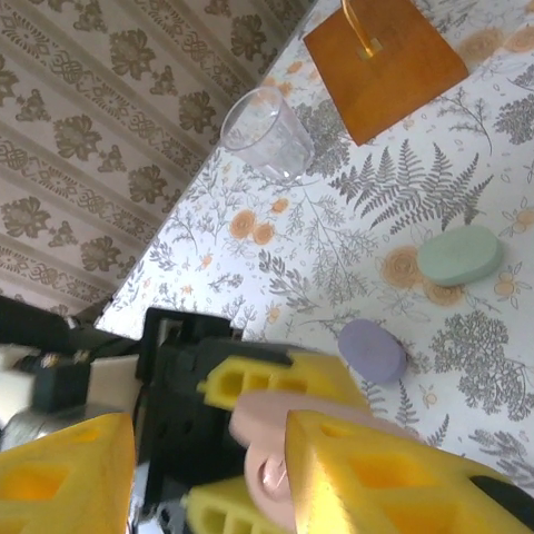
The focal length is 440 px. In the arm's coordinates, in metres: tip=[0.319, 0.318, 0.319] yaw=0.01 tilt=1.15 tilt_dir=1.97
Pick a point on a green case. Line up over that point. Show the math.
Green case: pixel (460, 255)
Spot straight below the gripper: (500, 501)
Offset right in the image ≈ 0.034 m, after correcting for the viewing angle (in raw pixels, the point is left of the landing spot)
Offset up in the image ≈ 0.168 m
Image right, in the arm's axes = (cos(yaw), sin(yaw)) = (cos(0.01), sin(0.01)) = (1.000, 0.010)
Image up, in the arm's axes = (-sin(yaw), cos(yaw)) = (-0.010, 1.000)
Move = offset right · image right + offset up · image up = 0.034 · (1.000, 0.010) + 0.168 · (-0.010, 1.000) = (0.032, 0.168) m
New position = tip + move = (0.319, 0.318) + (0.032, 0.168) = (0.351, 0.486) m
Length of the move = √(0.032² + 0.168²) = 0.171 m
Lined up before moving (within 0.02 m)? 0.171 ≥ 0.02, so no
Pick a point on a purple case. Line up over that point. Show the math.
Purple case: pixel (372, 350)
Spot straight below the gripper: (500, 501)
Offset right in the image ≈ -0.052 m
Offset up in the image ≈ 0.113 m
Image right, in the arm's axes = (cos(yaw), sin(yaw)) = (cos(0.01), sin(0.01)) = (1.000, 0.010)
Image up, in the arm's axes = (-sin(yaw), cos(yaw)) = (-0.010, 1.000)
Move = offset right · image right + offset up · image up = -0.052 · (1.000, 0.010) + 0.113 · (-0.010, 1.000) = (-0.053, 0.112) m
New position = tip + move = (0.319, 0.318) + (-0.053, 0.112) = (0.266, 0.430) m
Length of the move = √((-0.053)² + 0.112²) = 0.124 m
Lined up before moving (within 0.02 m)? 0.124 ≥ 0.02, so no
